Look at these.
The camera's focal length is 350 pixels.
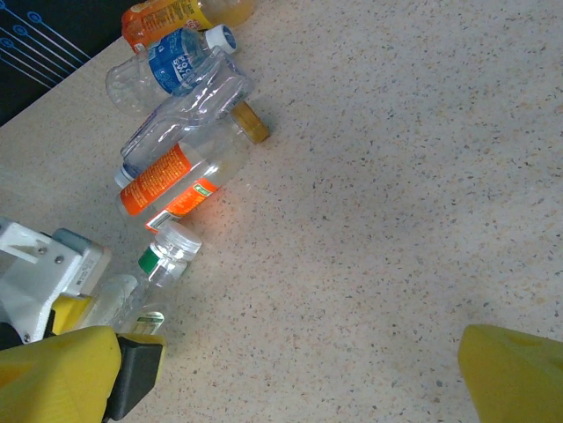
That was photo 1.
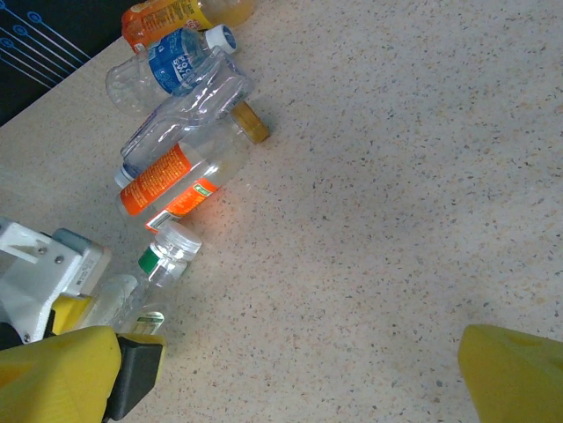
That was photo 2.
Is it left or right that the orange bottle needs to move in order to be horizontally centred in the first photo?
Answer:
right
